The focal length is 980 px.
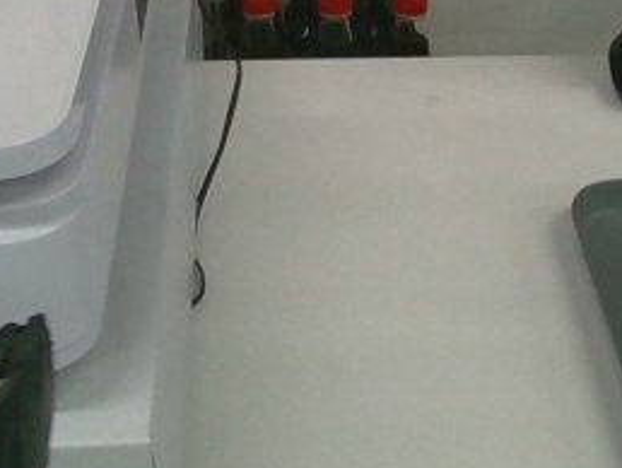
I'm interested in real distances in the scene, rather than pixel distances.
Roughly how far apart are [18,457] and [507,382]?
1.216 feet

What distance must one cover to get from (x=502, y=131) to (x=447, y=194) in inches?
3.35

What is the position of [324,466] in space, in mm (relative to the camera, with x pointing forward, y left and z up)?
(406, -6, -93)

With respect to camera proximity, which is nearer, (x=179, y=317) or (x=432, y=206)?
(x=179, y=317)

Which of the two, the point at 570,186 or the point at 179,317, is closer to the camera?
the point at 179,317

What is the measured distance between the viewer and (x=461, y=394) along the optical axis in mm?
438

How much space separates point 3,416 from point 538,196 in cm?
50.2

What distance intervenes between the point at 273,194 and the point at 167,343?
238mm

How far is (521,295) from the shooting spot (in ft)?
1.615

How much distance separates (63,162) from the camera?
0.851ft

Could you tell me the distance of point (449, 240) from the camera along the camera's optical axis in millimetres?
530

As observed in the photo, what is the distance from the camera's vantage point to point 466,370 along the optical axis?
0.451m

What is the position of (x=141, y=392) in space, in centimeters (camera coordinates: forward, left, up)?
(29.3, 5.0, -4.6)

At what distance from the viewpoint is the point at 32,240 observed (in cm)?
25.4

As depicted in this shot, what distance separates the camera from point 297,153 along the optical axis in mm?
602

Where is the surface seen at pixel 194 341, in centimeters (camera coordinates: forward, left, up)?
(46.4, 5.4, -4.9)

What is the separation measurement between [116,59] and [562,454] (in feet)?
0.791

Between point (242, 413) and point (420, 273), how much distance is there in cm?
13.0

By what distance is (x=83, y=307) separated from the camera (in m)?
0.272

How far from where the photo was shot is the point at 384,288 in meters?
0.497
